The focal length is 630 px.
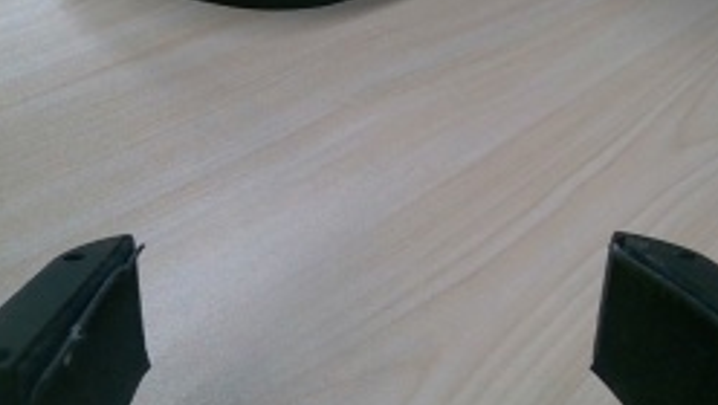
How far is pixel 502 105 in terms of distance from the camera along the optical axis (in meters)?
0.22

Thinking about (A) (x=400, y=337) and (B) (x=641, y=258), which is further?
(A) (x=400, y=337)

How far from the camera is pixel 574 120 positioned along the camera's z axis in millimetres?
232

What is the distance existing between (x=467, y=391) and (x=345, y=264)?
0.04 meters

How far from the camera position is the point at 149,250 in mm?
154

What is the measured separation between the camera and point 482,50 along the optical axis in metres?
0.24

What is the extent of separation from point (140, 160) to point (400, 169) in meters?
0.08

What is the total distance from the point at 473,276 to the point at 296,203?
0.05 m

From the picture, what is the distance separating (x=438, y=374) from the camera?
0.528 feet

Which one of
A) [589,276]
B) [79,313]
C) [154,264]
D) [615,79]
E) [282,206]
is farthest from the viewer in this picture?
[615,79]

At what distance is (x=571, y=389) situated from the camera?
17.1cm

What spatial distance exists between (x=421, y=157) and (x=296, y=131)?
4.0cm

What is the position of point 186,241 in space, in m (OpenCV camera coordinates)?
(-0.044, 0.010, 0.158)

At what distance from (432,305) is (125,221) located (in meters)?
0.08

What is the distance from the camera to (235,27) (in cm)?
20.5

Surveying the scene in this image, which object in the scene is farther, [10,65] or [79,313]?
[10,65]

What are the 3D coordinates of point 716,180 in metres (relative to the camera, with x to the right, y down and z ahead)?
(0.129, -0.007, 0.237)

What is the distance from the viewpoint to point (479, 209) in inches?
7.67

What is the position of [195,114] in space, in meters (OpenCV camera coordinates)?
(-0.048, -0.026, 0.181)

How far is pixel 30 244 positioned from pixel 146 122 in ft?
0.15

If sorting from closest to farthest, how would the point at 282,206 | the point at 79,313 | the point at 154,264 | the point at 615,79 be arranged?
1. the point at 79,313
2. the point at 154,264
3. the point at 282,206
4. the point at 615,79

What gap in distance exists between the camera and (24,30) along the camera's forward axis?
0.18m

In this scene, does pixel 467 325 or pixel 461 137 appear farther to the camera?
pixel 461 137
